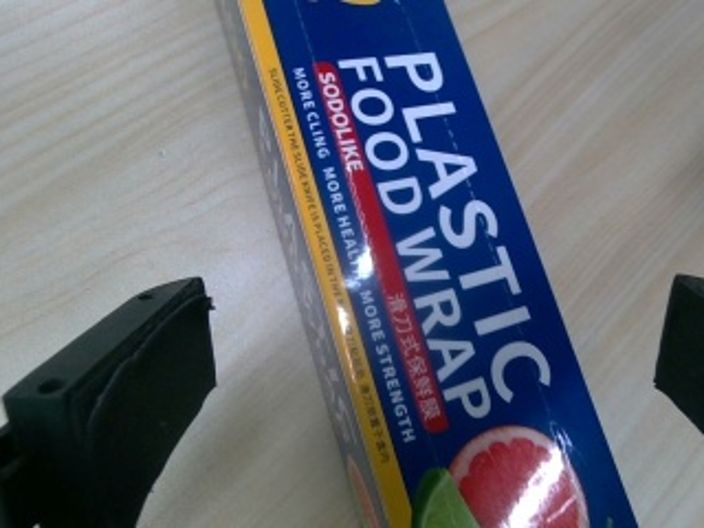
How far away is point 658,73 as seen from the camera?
0.644ft

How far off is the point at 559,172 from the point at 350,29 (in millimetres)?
103

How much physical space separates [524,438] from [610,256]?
10.4 centimetres

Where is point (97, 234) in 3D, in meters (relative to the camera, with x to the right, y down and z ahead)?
(-0.074, -0.009, 0.145)

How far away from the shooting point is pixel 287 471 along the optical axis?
137 millimetres

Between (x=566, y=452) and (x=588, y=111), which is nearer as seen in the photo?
(x=566, y=452)

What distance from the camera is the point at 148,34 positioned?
162 mm

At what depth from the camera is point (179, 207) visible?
150 millimetres

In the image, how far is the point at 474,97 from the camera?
115 mm

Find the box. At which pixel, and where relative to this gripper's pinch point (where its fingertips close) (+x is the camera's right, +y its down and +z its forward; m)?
(416, 273), offset (-0.005, -0.004, -0.012)

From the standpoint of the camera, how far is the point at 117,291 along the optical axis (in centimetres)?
14.2

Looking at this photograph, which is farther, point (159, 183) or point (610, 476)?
point (159, 183)

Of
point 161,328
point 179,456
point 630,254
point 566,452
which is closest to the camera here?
point 161,328

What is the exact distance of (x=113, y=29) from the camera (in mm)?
161

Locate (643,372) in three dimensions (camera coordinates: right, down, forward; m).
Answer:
(0.104, 0.039, 0.162)

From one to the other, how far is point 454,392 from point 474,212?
4.0 centimetres

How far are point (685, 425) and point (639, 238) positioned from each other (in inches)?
2.72

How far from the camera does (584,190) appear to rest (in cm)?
17.6
